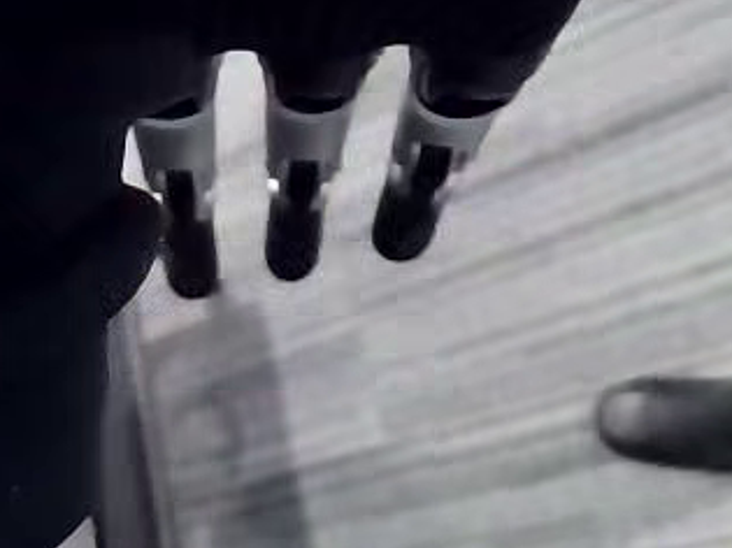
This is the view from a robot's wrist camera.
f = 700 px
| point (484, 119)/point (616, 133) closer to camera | point (484, 119) |
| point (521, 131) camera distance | 70.5cm |
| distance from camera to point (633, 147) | 66.2cm |
